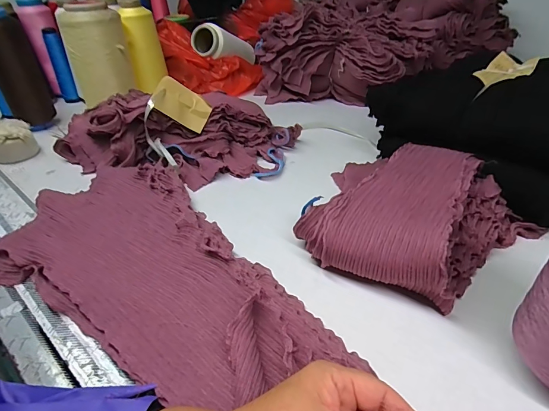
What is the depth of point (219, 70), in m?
0.815
